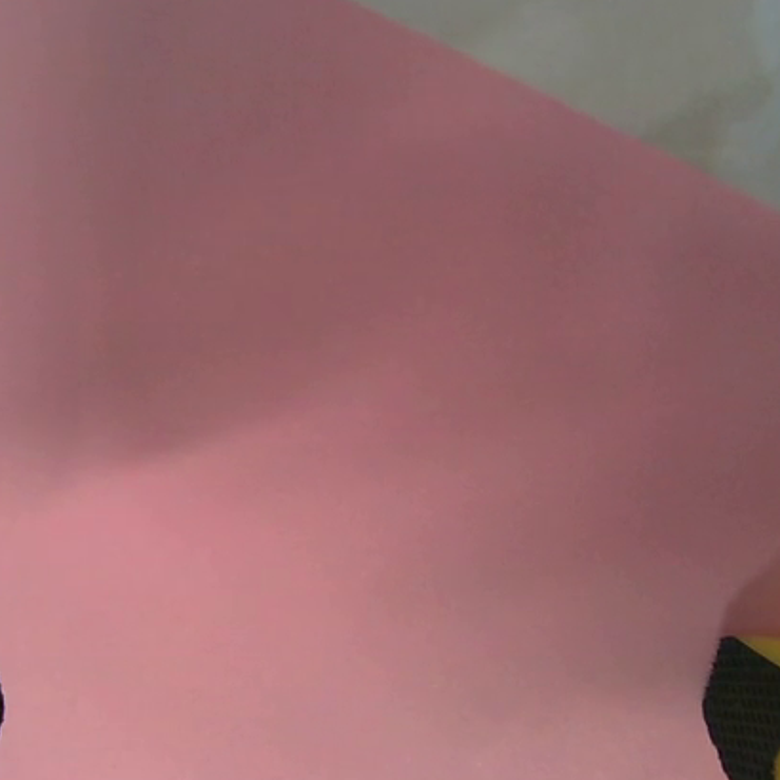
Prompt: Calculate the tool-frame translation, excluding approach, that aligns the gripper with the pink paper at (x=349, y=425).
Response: Move 0.1 centimetres left and 2.3 centimetres up.

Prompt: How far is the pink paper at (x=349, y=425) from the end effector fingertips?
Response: Around 3.2 centimetres to the pink paper at (x=349, y=425).

